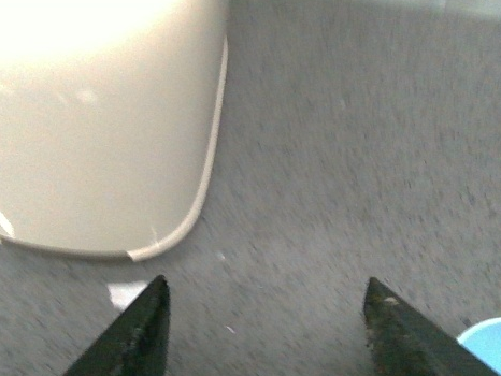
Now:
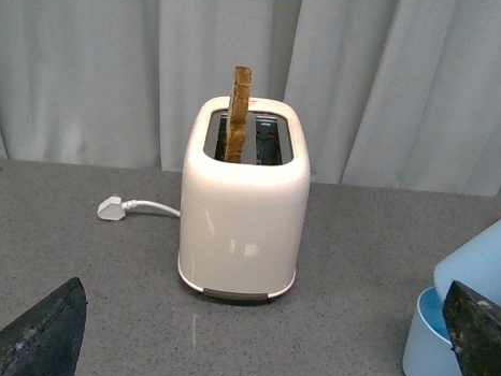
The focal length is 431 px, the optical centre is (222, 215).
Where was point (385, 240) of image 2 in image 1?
[397, 118]
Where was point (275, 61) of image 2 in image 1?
out of view
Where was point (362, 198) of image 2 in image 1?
[374, 27]
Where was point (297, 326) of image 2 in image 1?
[186, 312]
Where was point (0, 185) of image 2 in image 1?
out of view
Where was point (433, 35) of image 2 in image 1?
out of view
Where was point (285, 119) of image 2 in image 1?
out of view
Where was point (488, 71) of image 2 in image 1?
out of view
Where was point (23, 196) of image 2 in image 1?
out of view
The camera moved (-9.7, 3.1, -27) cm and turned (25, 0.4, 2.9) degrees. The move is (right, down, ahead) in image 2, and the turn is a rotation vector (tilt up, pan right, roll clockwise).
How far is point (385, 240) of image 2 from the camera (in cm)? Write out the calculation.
Match in image 1: (397, 118)
Lens distortion: small
Corrected for the turn = (397, 118) rotated by (-25, -0.4, -2.9) degrees = (392, 300)
Shift in y = 300 - 240 = 60 px
Pixels from centre = 300 - 215 = 85 px
Depth = (focal length * move down - pixels from centre * move ahead) / shift = (431 * 3.1 - 85 * (-27)) / 60 = (1336.1 - (-2295)) / 60 = 3631.1 / 60 = 60.5 cm
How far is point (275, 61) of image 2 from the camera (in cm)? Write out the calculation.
Match in image 1: out of view, so can't triangulate
Estimated depth ≈ 64.3 cm
